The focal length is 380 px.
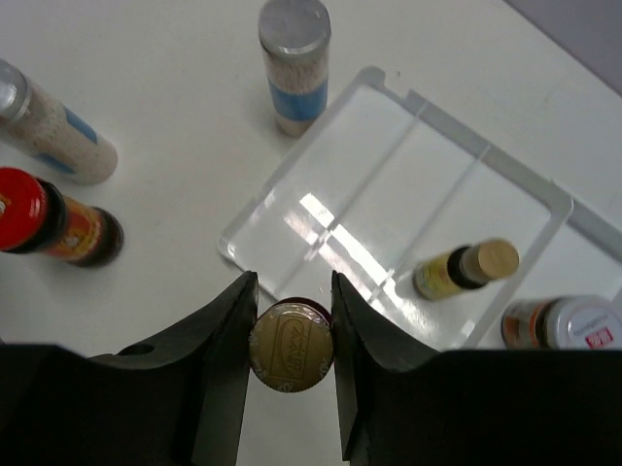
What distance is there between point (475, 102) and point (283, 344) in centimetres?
42.9

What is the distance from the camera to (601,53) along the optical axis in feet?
1.411

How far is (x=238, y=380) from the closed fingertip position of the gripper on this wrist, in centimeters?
4.8

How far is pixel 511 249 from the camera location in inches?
9.97

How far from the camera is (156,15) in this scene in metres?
0.477

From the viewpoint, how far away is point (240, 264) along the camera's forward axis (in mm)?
409

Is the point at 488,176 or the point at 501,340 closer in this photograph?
the point at 501,340

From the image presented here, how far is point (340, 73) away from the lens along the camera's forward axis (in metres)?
0.454

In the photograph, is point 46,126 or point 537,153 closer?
point 46,126

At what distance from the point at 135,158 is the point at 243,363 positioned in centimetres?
39.3

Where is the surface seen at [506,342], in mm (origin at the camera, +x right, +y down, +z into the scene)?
(197, 104, 381)

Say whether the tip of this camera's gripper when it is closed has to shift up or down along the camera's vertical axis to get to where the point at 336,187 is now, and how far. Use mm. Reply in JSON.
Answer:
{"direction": "up", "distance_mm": 73}

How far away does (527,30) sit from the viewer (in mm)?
459

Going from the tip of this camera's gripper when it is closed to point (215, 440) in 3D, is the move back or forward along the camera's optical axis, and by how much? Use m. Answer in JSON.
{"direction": "back", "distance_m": 0.064}

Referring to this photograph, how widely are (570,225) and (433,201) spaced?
0.150 meters

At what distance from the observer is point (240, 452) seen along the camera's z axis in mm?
375

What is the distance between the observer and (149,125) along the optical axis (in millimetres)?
447

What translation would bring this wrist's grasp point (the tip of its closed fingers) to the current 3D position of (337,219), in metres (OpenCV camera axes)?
(0.035, -0.037, 0.266)

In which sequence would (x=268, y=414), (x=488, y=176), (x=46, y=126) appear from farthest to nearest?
(x=488, y=176) → (x=268, y=414) → (x=46, y=126)

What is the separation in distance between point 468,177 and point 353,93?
0.163 meters

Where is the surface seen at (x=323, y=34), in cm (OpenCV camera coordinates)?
(0.9, -16.1, 29.7)

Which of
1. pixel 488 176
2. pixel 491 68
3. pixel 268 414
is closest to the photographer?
pixel 268 414

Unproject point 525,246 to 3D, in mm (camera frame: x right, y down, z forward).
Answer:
(229, 8, 404)

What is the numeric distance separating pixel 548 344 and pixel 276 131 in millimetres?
342

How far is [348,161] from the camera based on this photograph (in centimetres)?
42.9

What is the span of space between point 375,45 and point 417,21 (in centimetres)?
6.2
